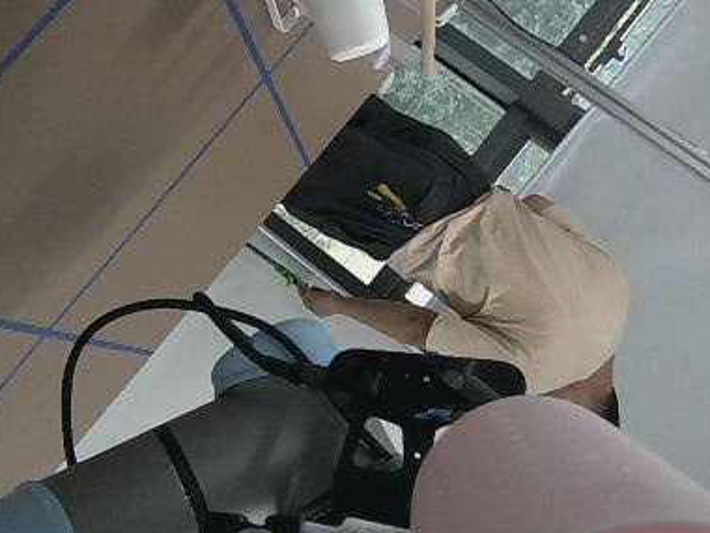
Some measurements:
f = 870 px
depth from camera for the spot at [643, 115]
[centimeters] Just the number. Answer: 138.4
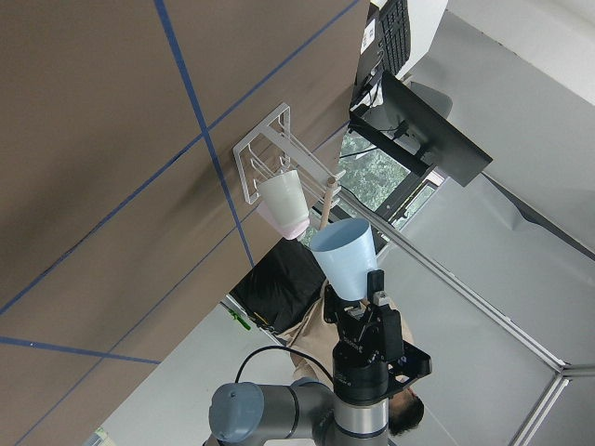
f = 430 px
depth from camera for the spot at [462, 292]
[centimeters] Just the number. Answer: 135.1
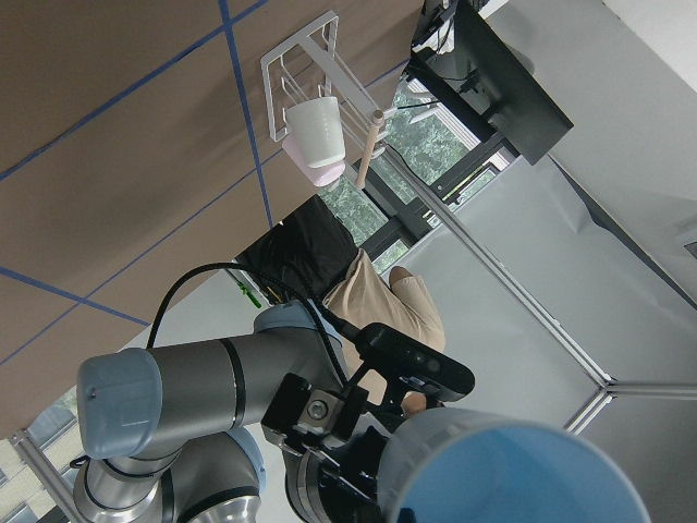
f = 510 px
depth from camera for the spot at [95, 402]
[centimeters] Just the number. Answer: 35.4
